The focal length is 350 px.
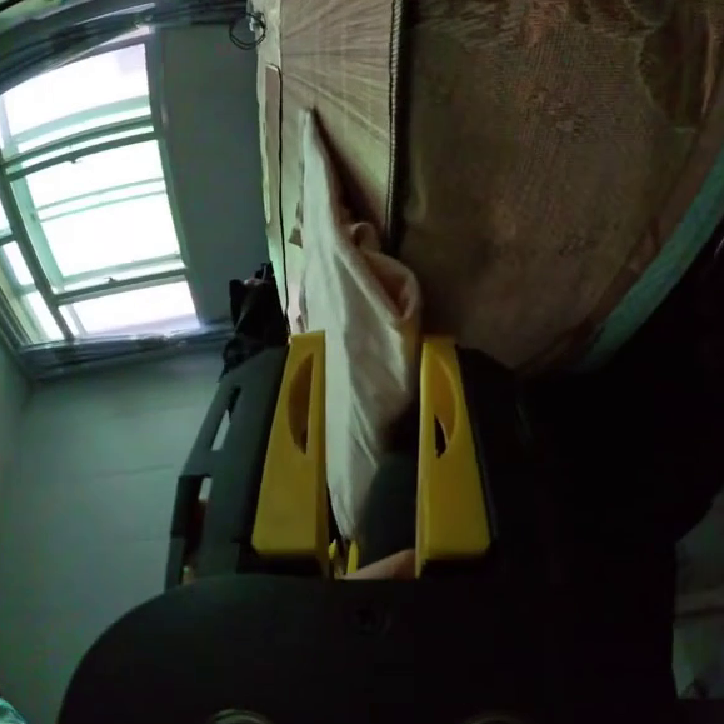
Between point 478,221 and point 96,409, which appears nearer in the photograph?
point 478,221

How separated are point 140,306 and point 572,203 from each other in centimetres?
353.9

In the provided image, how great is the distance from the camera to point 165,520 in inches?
88.09

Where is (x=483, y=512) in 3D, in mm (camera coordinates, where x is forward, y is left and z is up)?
(65, -25, -31)

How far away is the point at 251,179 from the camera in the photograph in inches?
89.65

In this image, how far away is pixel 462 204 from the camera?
0.175 m

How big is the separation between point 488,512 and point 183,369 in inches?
136.69

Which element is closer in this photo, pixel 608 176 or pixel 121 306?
pixel 608 176

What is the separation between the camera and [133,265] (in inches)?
102.24

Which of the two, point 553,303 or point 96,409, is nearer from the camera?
point 553,303

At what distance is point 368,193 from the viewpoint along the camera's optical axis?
233mm

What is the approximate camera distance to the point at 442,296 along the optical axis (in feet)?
0.731

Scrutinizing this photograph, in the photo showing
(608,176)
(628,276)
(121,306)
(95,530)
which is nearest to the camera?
(608,176)

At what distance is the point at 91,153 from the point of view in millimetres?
1796

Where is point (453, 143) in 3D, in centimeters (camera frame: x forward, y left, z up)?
(15.1, -4.5, 11.0)

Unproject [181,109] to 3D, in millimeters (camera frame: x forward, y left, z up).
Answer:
(1755, 1200, 1634)

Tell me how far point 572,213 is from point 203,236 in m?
2.876

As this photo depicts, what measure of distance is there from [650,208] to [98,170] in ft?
10.041

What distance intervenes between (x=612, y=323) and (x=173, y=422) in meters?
3.167

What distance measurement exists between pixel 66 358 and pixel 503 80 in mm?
4083

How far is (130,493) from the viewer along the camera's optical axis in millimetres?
2344

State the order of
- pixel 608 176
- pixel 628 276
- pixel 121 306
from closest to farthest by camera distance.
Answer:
pixel 608 176 → pixel 628 276 → pixel 121 306

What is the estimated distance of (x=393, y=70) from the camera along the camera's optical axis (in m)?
0.138
